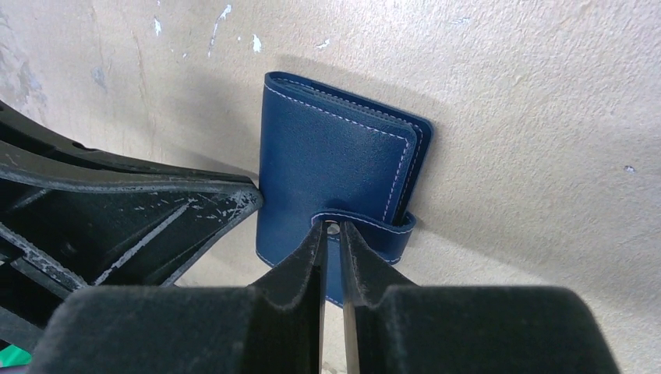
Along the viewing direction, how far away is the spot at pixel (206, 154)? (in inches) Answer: around 8.3 inches
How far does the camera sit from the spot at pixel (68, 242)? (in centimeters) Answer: around 13.5 centimeters
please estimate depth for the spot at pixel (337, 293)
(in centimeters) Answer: around 17.7 centimeters
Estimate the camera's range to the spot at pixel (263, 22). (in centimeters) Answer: around 15.1 centimeters
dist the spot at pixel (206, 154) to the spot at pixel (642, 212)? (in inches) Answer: around 8.2 inches
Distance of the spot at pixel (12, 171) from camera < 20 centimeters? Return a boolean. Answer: true
